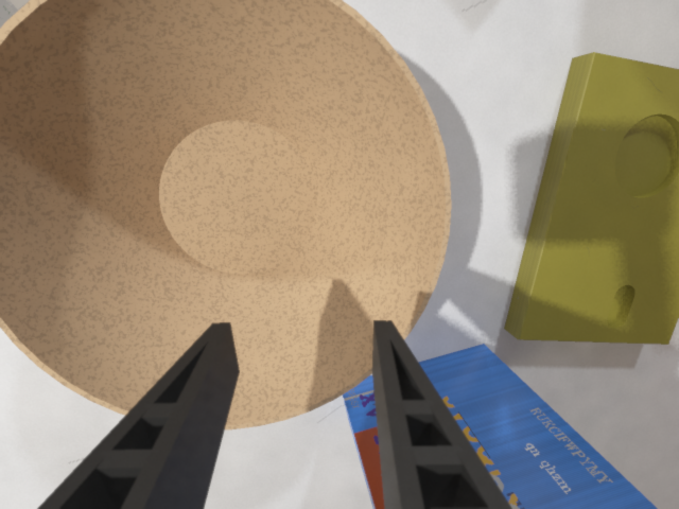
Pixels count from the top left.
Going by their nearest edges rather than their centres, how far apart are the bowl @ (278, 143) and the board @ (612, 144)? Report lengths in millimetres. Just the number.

84

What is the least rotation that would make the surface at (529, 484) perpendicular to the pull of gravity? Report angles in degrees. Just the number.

90

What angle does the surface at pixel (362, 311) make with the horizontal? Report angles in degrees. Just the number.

61

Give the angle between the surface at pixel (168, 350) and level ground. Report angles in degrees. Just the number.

60

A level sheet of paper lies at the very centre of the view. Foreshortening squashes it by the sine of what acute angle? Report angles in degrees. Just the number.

71

